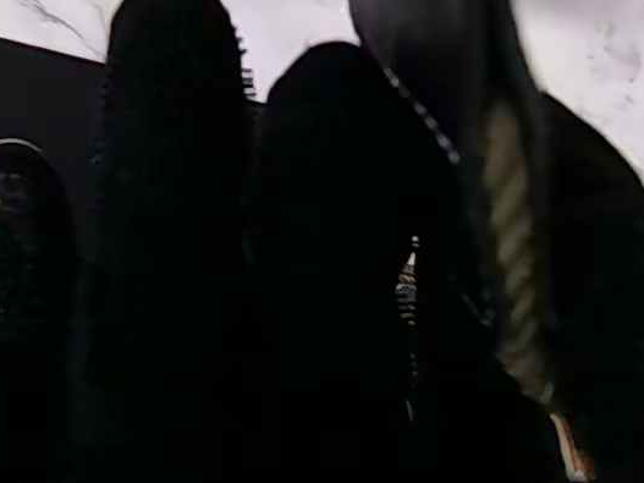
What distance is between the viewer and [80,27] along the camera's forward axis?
174 mm

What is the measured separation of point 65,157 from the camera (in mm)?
181

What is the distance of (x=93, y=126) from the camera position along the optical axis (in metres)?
0.18

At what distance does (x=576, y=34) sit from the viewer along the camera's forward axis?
0.547 feet

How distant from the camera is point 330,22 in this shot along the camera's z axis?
16.7 centimetres
